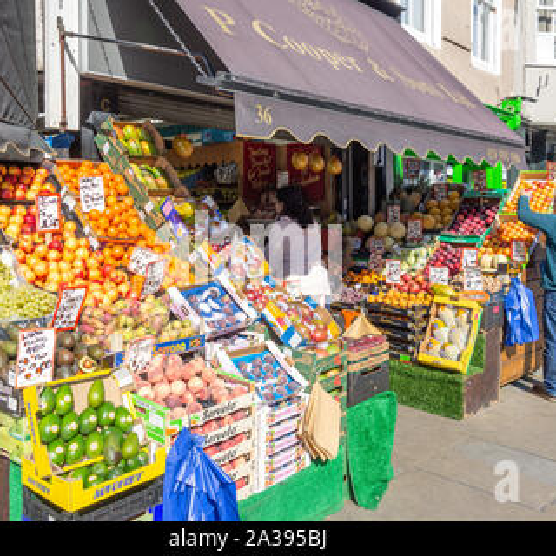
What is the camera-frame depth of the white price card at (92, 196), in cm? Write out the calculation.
Opposite edges: (91, 176), (91, 211)
Actual span parallel to the image plane ~ 28.7 cm
Span in the image = 211 - 176 = 35 px
Focal length ~ 590 px
Distance = focal length * actual span / span in the image = 590 * 28.7 / 35 = 483.8 cm
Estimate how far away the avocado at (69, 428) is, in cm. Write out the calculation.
Opposite edges: (69, 412), (69, 440)
Actual span parallel to the image plane ~ 14.1 cm
Span in the image = 440 - 412 = 28 px
Distance = focal length * actual span / span in the image = 590 * 14.1 / 28 = 297.1 cm
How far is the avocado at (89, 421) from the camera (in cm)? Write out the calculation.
Opposite edges: (88, 407), (88, 434)
Actual span parallel to the image plane ~ 14.1 cm
Span in the image = 434 - 407 = 27 px
Distance = focal length * actual span / span in the image = 590 * 14.1 / 27 = 308.1 cm
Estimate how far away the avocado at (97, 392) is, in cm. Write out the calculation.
Opposite edges: (96, 379), (96, 408)
Actual span parallel to the image plane ~ 15.3 cm
Span in the image = 408 - 379 = 29 px
Distance = focal length * actual span / span in the image = 590 * 15.3 / 29 = 311.3 cm
